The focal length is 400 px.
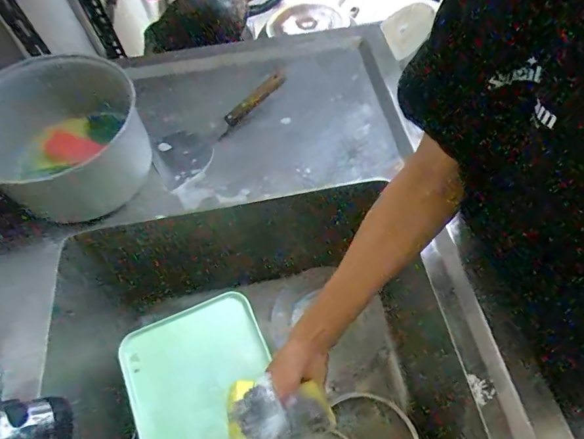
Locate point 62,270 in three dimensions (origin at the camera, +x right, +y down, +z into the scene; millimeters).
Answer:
(-343, 76, 597)

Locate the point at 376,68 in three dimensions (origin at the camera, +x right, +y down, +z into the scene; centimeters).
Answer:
(15.7, -28.0, 74.1)

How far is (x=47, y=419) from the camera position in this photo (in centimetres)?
27.0

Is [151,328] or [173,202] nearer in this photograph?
[173,202]

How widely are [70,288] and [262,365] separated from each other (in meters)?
0.333

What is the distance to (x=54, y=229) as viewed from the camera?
56.1cm

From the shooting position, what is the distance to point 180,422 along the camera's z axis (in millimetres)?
633

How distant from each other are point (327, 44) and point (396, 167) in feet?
1.001

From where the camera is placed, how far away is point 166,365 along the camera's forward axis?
0.655m

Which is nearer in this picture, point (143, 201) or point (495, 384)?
point (495, 384)

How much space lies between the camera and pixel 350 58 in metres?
0.743

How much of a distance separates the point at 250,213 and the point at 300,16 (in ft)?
2.218

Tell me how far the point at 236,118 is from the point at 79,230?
0.962 ft

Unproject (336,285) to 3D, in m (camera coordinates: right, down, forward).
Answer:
(0.048, 0.072, 0.436)

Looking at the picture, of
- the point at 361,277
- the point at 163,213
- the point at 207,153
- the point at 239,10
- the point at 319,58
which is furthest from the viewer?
the point at 239,10

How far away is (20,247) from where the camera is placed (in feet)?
1.797

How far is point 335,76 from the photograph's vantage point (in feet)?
2.379

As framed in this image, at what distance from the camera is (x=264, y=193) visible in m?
0.614

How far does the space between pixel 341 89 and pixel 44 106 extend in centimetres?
46.8

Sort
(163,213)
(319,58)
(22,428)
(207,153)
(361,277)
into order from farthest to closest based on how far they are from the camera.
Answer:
(319,58)
(207,153)
(163,213)
(361,277)
(22,428)

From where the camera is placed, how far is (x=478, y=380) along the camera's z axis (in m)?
0.456

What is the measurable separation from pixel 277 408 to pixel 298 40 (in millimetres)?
671

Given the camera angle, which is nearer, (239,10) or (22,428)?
(22,428)
